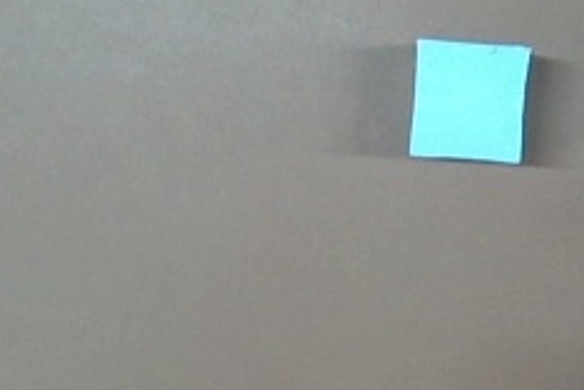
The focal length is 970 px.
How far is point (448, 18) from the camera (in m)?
0.54
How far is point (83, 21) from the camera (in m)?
0.55
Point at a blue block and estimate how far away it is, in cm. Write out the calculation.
Position in the image: (468, 108)
Edge pixels: (466, 158), (474, 44)
Size in the image = √((474 - 466)² + (158 - 44)²) = 114 px
Actual size ≈ 5.7 cm
Distance from the camera = focal length × actual size / size in the image = 970 × 5.7 / 114 = 48.5 cm
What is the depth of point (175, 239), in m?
0.58
